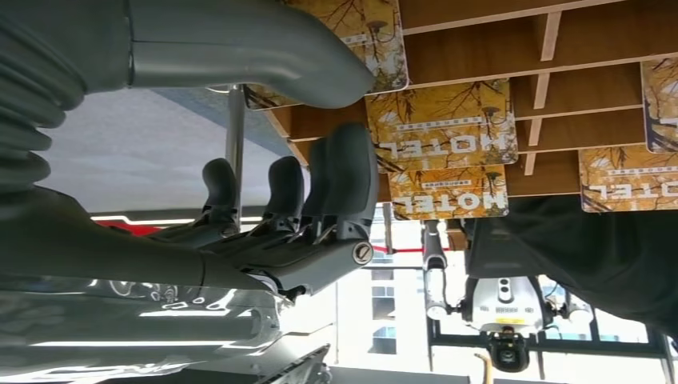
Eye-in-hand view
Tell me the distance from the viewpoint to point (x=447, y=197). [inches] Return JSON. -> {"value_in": 8.0}
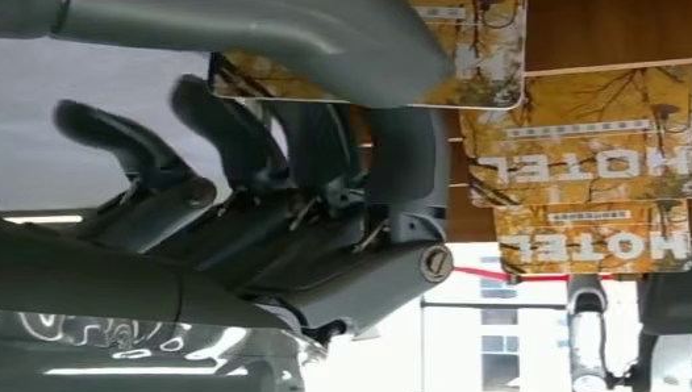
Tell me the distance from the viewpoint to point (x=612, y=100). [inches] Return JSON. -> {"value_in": 6.1}
